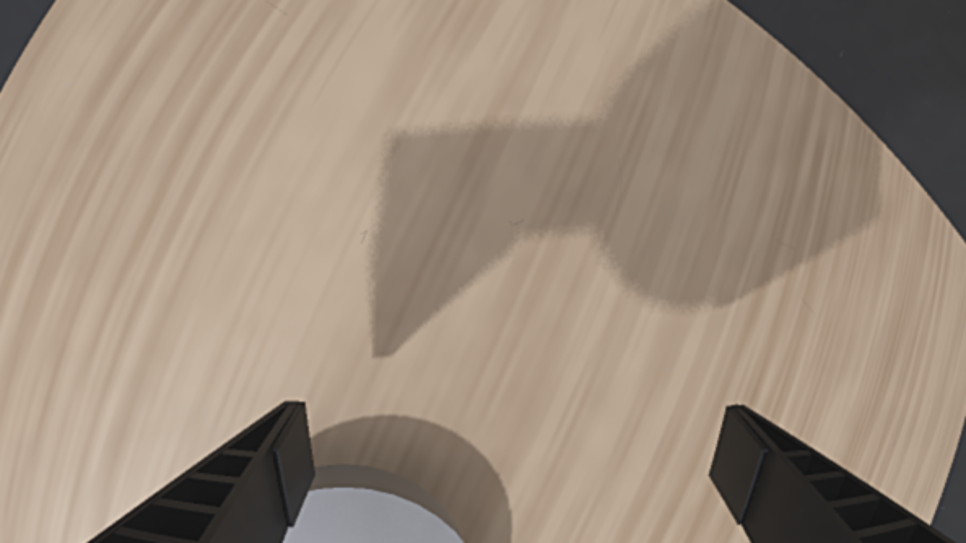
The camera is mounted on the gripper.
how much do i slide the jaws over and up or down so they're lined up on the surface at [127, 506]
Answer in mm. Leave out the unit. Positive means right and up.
(-103, -32)
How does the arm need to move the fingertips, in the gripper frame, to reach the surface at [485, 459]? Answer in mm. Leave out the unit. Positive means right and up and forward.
(-6, -27, +35)
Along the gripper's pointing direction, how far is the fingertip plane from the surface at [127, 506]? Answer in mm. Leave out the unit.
9
